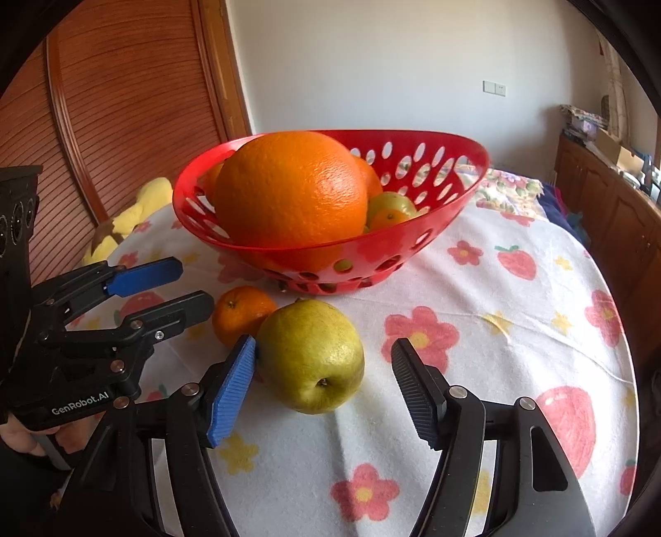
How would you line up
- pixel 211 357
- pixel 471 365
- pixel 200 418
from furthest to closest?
pixel 211 357 → pixel 471 365 → pixel 200 418

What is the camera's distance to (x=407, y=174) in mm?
240

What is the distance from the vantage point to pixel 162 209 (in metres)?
0.397

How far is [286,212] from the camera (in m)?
0.106

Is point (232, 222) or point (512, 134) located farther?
point (512, 134)

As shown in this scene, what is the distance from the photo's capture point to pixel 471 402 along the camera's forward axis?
0.065 meters

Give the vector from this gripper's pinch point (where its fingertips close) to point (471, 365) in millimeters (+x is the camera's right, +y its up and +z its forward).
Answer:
(96, -24, 10)

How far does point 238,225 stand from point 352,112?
193.6cm

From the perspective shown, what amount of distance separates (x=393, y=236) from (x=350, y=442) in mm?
113

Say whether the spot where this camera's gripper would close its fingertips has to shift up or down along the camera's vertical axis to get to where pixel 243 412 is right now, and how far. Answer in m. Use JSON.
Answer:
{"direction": "down", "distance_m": 0.052}

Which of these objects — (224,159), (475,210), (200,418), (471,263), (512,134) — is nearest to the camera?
(200,418)

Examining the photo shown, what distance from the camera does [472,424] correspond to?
2.20 inches

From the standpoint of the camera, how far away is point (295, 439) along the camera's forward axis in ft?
0.407

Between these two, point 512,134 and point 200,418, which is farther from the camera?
point 512,134

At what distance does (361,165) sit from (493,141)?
188.2cm

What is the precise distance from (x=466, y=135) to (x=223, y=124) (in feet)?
5.260

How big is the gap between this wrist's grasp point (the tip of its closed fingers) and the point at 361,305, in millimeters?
69

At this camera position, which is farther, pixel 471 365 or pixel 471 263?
pixel 471 263

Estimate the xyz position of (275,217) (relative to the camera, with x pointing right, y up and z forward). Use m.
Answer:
(-0.021, 0.024, 0.107)

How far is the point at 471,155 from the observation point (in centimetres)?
15.7

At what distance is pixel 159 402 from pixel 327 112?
2.066 m

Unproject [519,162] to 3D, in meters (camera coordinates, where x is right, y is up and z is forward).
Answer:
(1.492, 0.845, 1.379)

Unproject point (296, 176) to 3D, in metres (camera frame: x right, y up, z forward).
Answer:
(-0.012, 0.042, 0.103)

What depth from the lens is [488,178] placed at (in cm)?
88.8

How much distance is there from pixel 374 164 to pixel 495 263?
16.9 centimetres

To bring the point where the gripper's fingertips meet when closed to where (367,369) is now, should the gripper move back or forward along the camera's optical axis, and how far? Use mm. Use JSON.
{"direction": "forward", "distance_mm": 23}

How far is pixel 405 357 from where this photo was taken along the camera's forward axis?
9.9 centimetres
